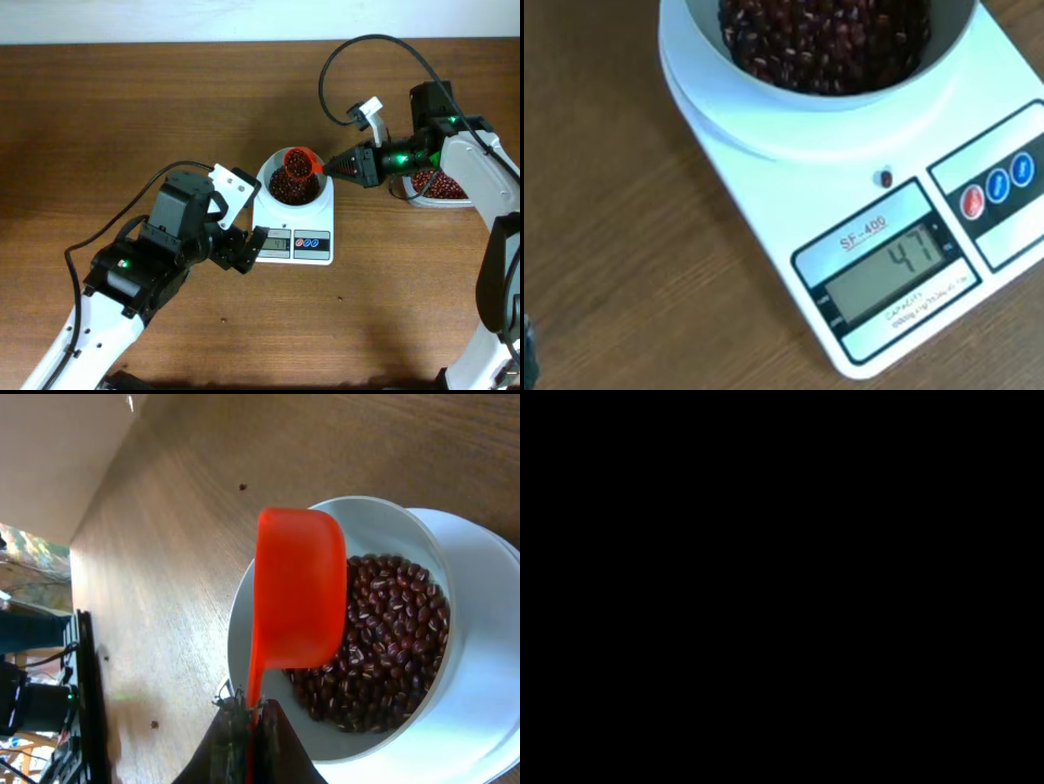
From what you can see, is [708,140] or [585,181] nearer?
[708,140]

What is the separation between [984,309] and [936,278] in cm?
3.3

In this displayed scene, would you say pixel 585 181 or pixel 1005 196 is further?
pixel 585 181

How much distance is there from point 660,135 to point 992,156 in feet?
0.523

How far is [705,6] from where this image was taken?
0.260 meters

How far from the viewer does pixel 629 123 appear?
31.5 cm

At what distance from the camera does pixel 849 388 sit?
0.285m

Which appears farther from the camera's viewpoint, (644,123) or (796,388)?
(644,123)

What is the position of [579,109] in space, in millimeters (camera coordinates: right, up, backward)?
(-100, 43, -317)

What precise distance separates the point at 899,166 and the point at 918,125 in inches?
0.80

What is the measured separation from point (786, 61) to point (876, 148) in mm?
55

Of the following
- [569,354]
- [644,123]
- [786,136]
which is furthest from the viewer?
[644,123]

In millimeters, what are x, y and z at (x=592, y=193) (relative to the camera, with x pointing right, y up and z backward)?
(-89, 2, -307)

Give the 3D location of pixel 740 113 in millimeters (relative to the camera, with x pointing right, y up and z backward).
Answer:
(-18, 35, -272)

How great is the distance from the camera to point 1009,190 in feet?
0.929

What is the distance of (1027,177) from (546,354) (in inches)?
9.02

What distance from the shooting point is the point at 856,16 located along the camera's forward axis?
0.269 m

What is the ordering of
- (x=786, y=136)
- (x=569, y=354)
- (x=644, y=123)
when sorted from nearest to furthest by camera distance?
(x=786, y=136) < (x=569, y=354) < (x=644, y=123)

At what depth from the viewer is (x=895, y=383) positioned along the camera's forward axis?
28.5 centimetres

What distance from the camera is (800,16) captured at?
271 mm

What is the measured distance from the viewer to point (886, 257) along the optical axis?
27.8 cm

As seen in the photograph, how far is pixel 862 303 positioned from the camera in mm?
275

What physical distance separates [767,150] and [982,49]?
0.383ft
